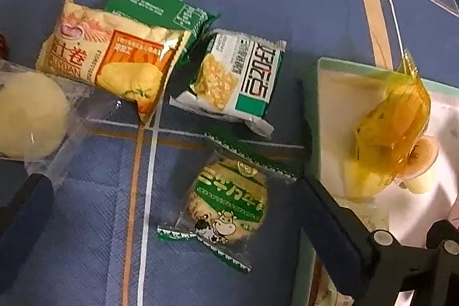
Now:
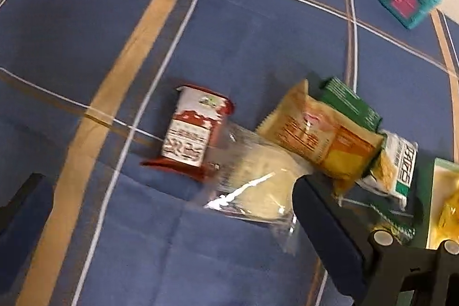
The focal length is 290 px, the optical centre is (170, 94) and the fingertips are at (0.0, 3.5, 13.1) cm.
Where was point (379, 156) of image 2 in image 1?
[200, 62]
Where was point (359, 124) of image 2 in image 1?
[154, 26]
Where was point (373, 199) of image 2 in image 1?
[209, 126]
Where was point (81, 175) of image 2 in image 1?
out of view
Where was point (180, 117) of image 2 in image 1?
out of view
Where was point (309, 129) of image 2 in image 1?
[70, 43]
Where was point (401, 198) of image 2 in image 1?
[252, 119]
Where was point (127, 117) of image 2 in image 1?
out of view
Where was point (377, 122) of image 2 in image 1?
[201, 21]
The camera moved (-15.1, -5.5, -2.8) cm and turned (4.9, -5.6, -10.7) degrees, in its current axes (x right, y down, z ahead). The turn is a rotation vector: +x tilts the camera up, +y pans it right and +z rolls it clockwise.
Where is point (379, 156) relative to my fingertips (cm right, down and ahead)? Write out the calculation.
Same point in image 1: (200, 62)
Lens distortion: too large to triangulate
Depth by eye ~ 21.0 cm
Right of the camera ~ 19.0 cm
Down from the camera ~ 5.6 cm
Offset = (right, down, depth) - fingertips = (19.0, 5.6, 21.0) - (0.0, 3.5, 13.1) = (19.0, 2.1, 7.9) cm
Between the fingers? no
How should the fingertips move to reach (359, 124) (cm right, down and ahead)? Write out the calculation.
Same point in image 1: (154, 26)
Lens distortion: too large to triangulate
Depth by eye ~ 22.2 cm
Right of the camera ~ 17.1 cm
Down from the camera ~ 2.8 cm
Offset = (right, down, depth) - fingertips = (17.1, 2.8, 22.2) - (0.0, 3.5, 13.1) = (17.1, -0.7, 9.1) cm
Between the fingers? no
